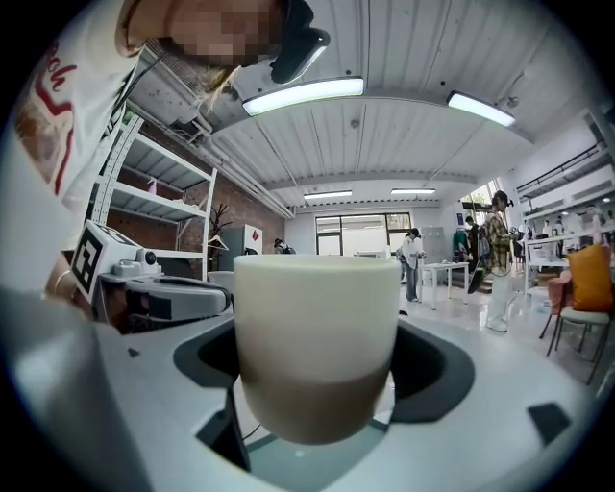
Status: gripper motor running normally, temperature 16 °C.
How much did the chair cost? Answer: The photo doesn't show what the chair cost, so I can't tell.
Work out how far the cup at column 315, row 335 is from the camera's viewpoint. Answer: 6 cm
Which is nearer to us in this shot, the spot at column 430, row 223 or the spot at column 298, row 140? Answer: the spot at column 298, row 140
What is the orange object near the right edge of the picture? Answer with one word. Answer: Cushion
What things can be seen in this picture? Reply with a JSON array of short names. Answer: ["cup", "gripper jaws", "black and white square marker", "metal shelves", "ceiling lights", "people", "white table", "chair", "orange cushion", "windows", "brick wall"]
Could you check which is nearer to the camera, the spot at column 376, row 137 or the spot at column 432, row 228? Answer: the spot at column 376, row 137
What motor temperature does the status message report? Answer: 16 °C
